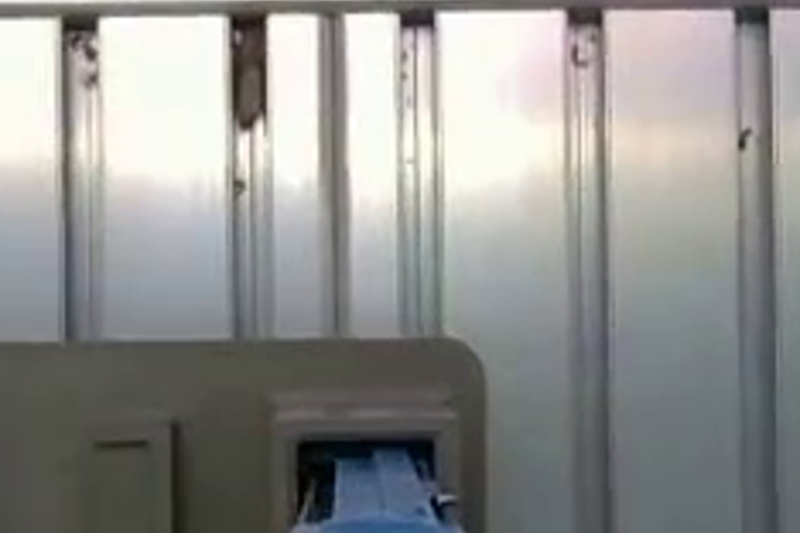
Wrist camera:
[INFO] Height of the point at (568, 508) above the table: 0.0 centimeters
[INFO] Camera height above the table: 32.2 centimeters
